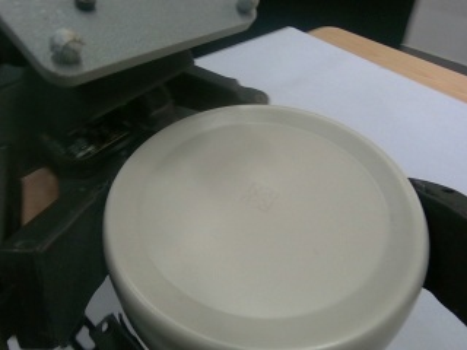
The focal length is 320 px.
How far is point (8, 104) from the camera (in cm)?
12.6
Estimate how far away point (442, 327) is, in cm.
20.4
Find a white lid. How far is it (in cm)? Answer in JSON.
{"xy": [267, 231], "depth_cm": 7.7}
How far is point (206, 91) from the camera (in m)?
0.147
